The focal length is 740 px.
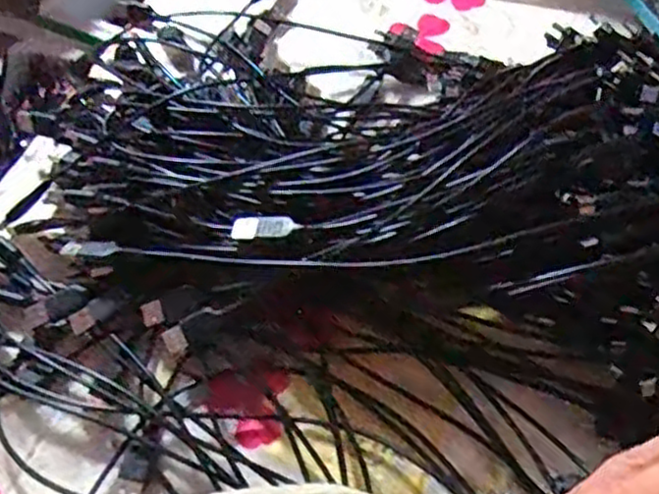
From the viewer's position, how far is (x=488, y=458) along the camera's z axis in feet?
1.239

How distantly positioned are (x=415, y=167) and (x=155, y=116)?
0.509 ft

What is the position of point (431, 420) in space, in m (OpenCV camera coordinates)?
(0.052, 0.087, 0.388)

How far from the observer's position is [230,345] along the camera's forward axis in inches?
15.74

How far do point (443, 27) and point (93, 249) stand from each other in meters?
0.285

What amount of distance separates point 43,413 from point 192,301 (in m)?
0.096

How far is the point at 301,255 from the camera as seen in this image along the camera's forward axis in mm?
375

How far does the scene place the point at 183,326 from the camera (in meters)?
0.400

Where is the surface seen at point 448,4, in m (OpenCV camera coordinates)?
(0.087, -0.178, 0.523)

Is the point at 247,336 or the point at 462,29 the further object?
the point at 462,29

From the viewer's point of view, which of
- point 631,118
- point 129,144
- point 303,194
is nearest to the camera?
point 631,118

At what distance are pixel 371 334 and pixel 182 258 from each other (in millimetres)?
108

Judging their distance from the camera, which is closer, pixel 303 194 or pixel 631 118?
pixel 631 118

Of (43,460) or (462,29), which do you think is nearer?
(43,460)

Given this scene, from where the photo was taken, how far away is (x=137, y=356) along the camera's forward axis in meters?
0.407

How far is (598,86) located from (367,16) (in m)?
0.227

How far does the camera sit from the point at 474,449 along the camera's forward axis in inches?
14.96

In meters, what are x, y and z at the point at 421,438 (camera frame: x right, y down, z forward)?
(0.047, 0.095, 0.386)

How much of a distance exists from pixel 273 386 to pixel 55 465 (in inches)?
4.52

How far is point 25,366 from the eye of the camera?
411 mm

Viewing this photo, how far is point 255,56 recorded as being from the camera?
0.501m

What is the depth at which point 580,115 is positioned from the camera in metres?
0.350

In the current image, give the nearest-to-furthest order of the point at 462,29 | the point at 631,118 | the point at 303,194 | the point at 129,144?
1. the point at 631,118
2. the point at 303,194
3. the point at 129,144
4. the point at 462,29
